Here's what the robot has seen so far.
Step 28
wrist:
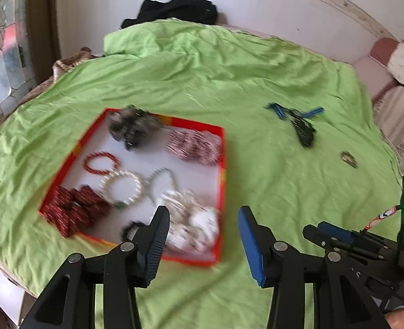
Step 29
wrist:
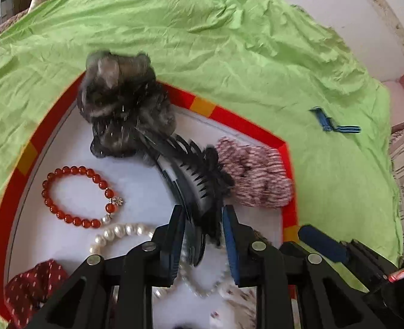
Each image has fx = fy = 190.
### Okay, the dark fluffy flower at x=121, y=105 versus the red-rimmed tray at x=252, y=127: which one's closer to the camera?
the dark fluffy flower

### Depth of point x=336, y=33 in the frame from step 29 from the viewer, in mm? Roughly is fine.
about 338 millimeters

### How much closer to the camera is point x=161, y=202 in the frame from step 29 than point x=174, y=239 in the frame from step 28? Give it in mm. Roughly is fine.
48 millimeters

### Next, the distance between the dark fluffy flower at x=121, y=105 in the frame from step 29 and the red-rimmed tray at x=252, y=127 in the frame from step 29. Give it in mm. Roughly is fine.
about 152 millimeters

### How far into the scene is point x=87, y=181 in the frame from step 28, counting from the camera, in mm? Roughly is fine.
about 261 millimeters

